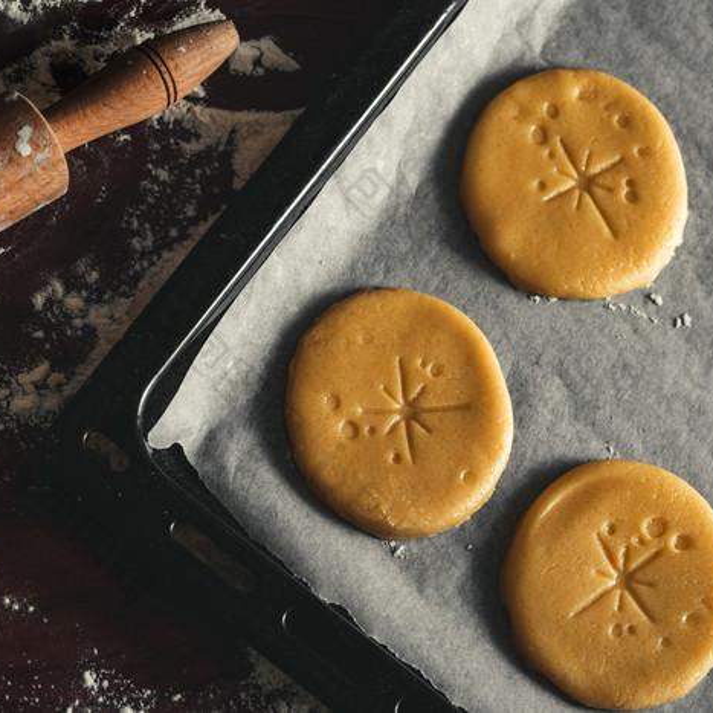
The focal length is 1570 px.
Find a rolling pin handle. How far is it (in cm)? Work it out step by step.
Position in the image: (141, 83)
Edge pixels: (54, 132), (237, 31)
Span in pixels = √((237 − 54)² + (132 − 31)²) = 209 px
Physical span ≈ 5.7 cm
Distance from the camera = focal length × physical span ÷ span in pixels = 1570 × 5.7 ÷ 209 = 42.8 cm
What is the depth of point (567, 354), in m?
0.451
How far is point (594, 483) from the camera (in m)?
0.441
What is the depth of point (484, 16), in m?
0.451
